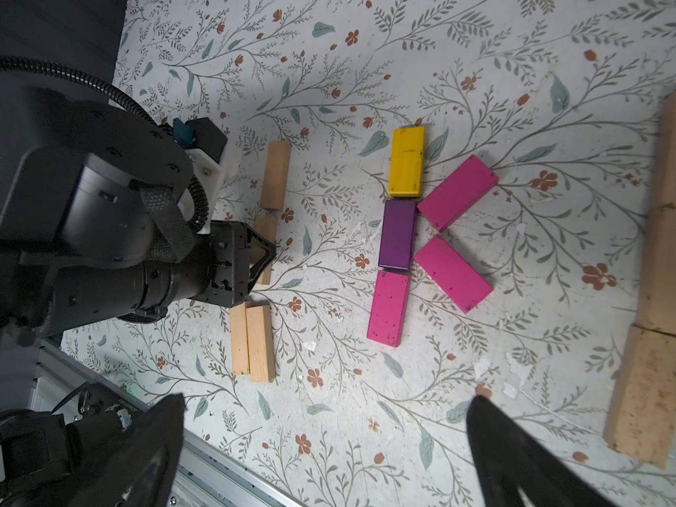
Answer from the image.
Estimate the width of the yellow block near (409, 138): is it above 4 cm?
No.
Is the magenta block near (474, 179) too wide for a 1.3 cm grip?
Yes.
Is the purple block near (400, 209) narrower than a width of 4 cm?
Yes.
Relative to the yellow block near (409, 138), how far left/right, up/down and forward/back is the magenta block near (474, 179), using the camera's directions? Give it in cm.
Right: 4.7 cm / down: 4.1 cm / back: 2.7 cm.
